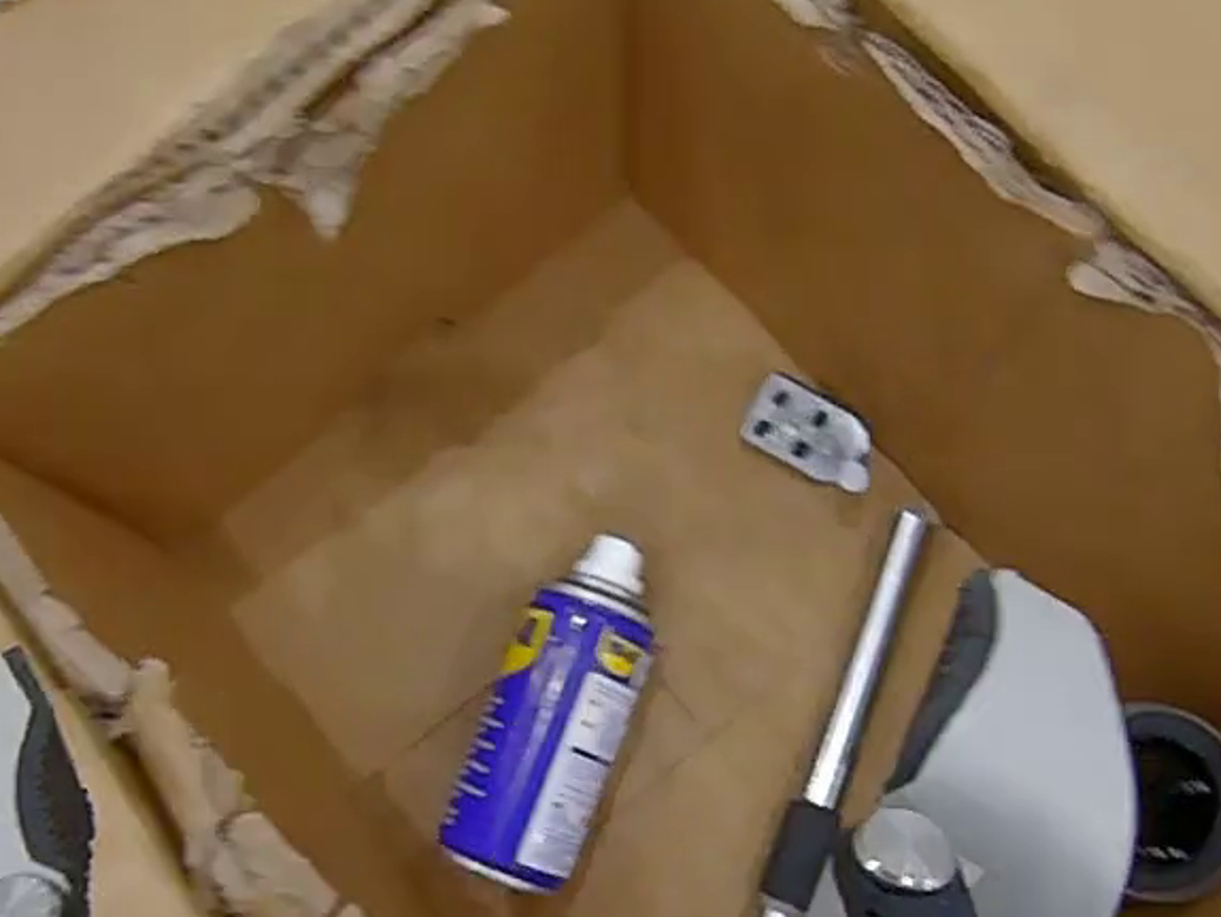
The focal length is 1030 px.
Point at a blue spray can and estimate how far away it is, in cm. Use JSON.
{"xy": [552, 718], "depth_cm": 31.6}
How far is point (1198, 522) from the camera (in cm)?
23.4
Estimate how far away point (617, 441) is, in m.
0.371
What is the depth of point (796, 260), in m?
0.322
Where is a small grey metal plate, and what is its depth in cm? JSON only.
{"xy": [800, 428], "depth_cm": 34.9}
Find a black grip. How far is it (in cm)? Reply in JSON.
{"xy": [811, 818], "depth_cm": 32.8}
